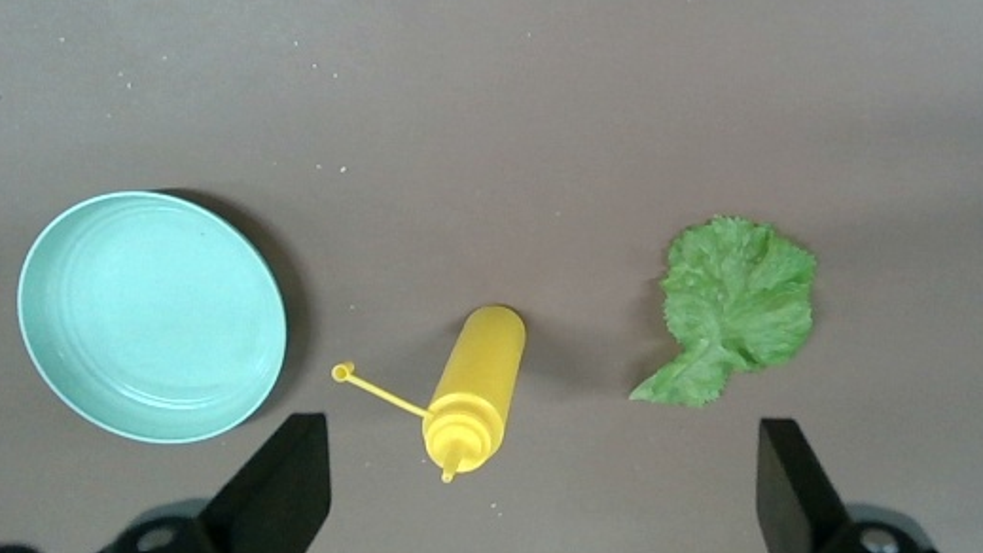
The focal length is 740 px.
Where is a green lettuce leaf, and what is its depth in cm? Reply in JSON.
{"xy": [741, 303], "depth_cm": 53.9}
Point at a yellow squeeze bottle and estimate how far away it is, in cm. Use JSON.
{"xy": [478, 381], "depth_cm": 43.9}
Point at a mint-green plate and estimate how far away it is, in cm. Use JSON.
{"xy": [150, 313], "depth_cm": 55.6}
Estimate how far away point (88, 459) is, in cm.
59.0
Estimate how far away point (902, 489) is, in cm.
57.8
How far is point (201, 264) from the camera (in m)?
0.55
